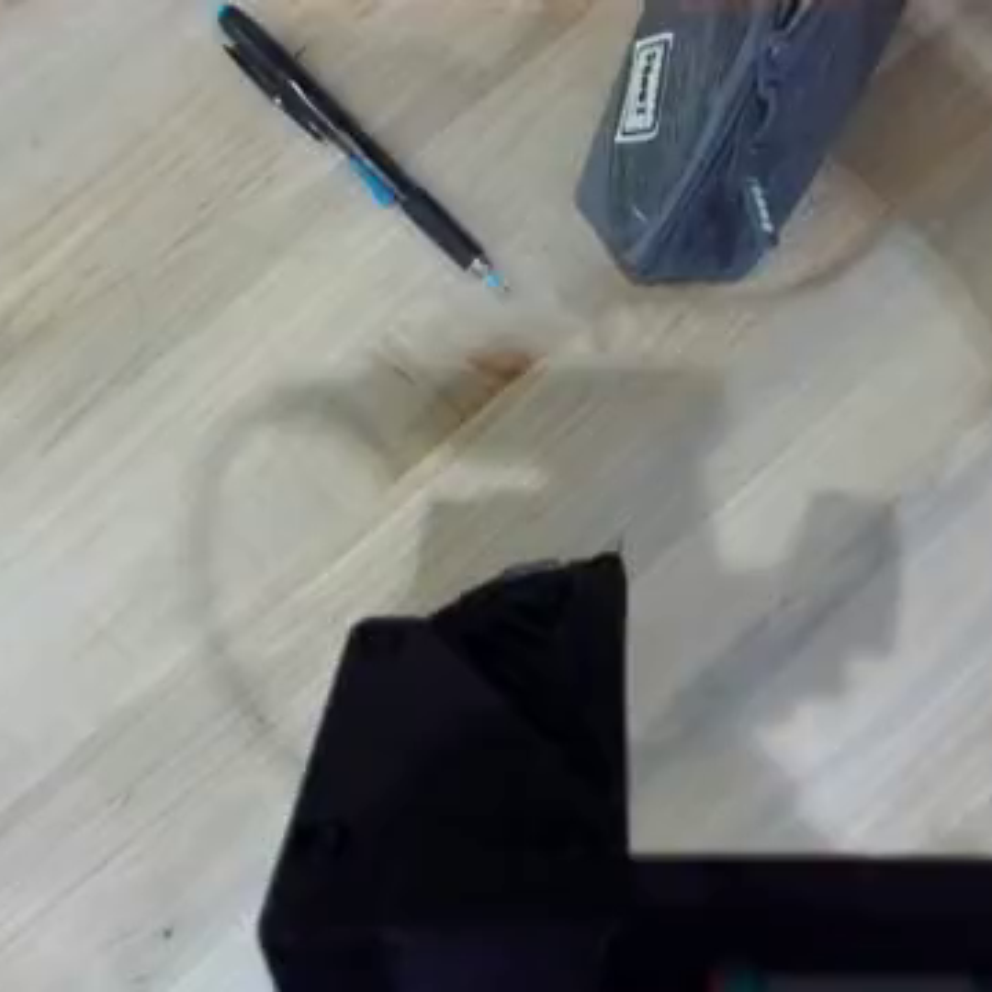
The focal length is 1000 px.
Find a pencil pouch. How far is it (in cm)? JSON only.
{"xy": [742, 78], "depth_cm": 30.9}
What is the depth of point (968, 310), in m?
0.419
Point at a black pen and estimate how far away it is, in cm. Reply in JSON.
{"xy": [285, 81], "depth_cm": 37.1}
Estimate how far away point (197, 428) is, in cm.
37.9
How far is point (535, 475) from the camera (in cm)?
39.6
